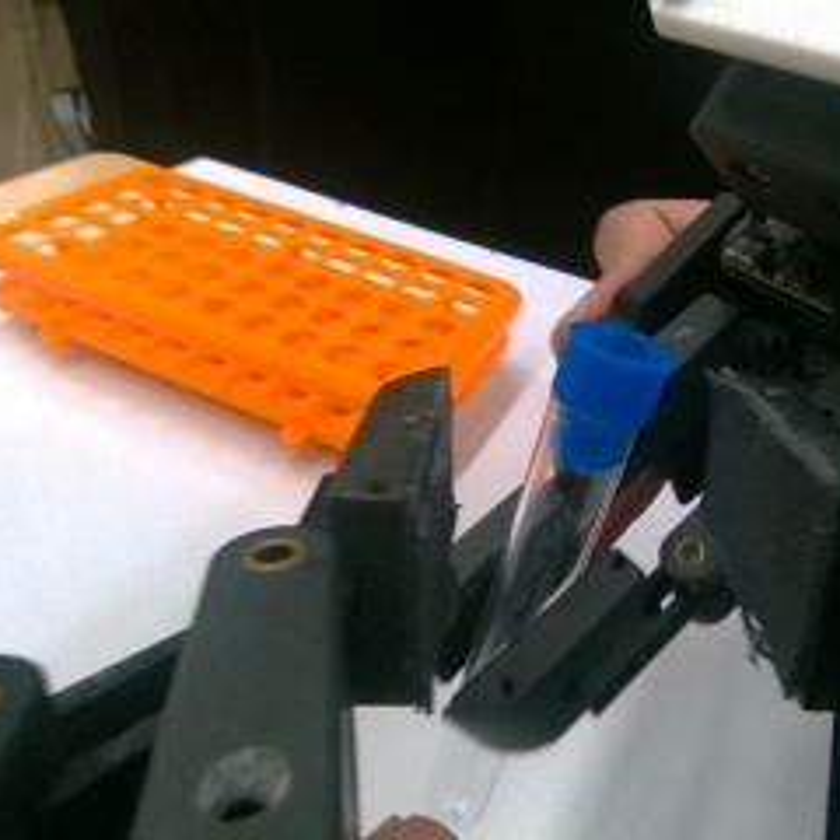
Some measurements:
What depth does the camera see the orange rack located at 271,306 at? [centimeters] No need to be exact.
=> Looks like 34 cm.
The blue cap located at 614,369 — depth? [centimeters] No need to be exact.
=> That's 10 cm.
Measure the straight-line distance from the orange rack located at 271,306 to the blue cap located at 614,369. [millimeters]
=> Best guess: 267 mm.
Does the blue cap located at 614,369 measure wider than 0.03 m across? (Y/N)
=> N
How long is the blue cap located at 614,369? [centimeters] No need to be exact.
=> Maybe 2 cm.
